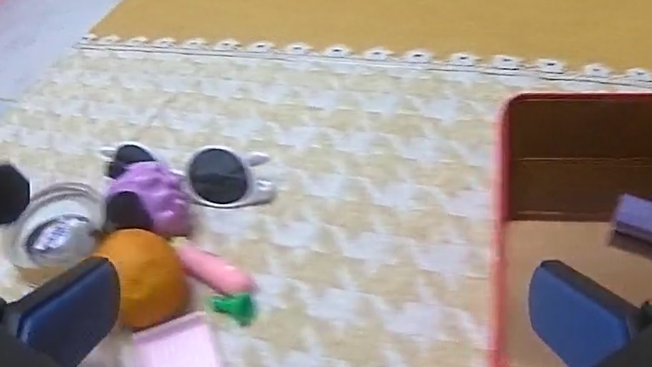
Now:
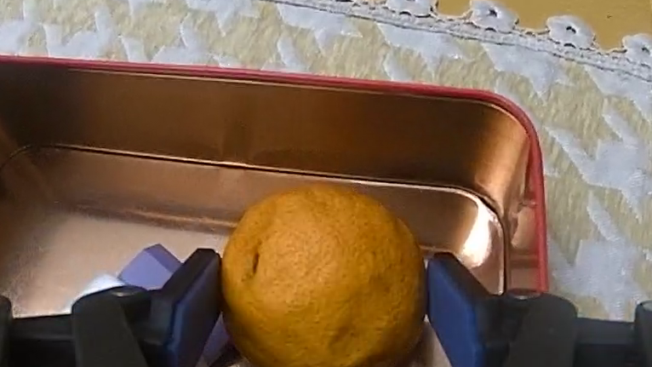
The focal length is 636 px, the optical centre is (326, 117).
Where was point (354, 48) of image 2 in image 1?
out of view
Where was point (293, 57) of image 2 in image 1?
hidden
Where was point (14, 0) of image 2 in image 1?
[435, 88]
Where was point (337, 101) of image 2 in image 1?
out of view
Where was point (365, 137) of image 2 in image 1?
out of view
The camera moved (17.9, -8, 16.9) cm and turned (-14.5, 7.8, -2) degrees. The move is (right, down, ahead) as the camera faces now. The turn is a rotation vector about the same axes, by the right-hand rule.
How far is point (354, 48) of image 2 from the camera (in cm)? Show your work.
Match in image 1: out of view, so can't triangulate
Estimated depth ≈ 25.9 cm
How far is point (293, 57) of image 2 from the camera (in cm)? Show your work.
Match in image 1: hidden, so can't triangulate
Estimated depth ≈ 25.8 cm
